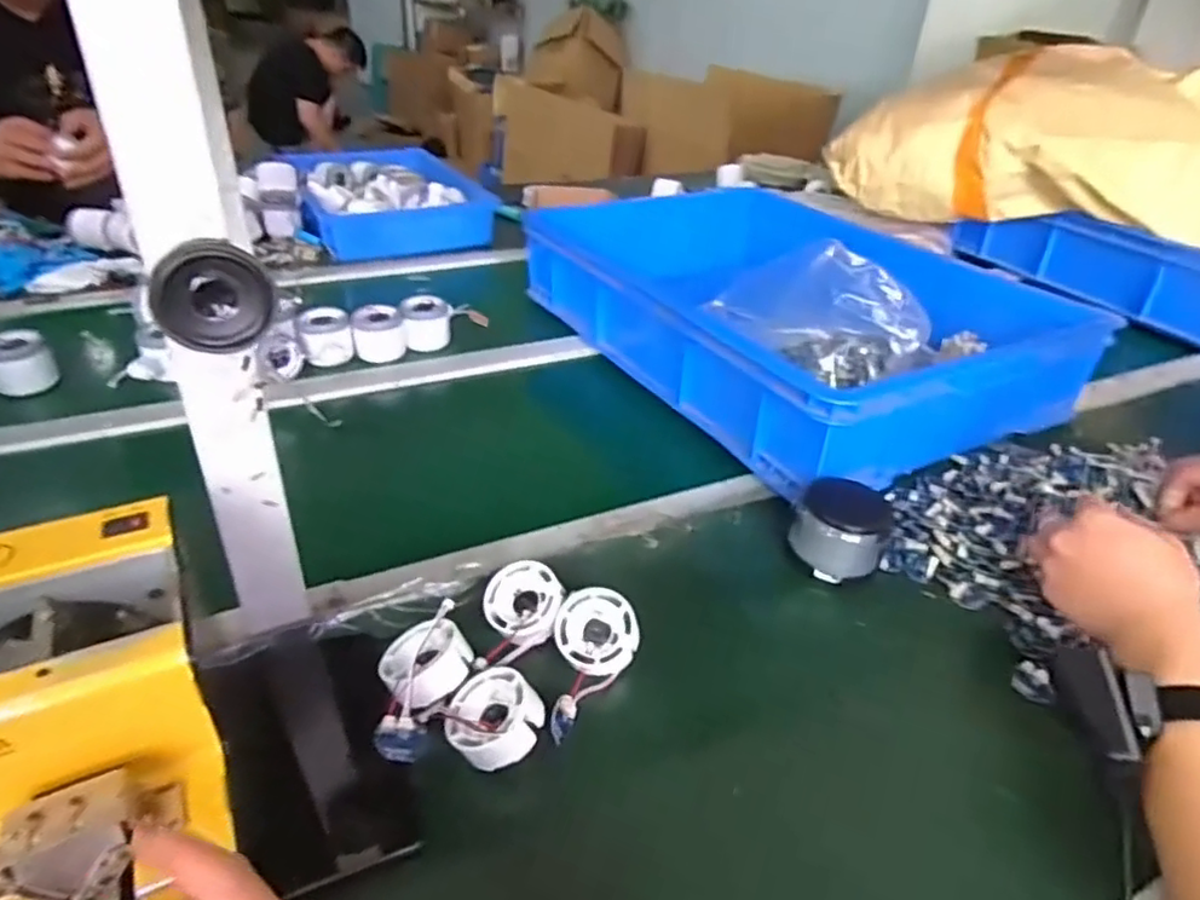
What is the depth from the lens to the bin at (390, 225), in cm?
128.6
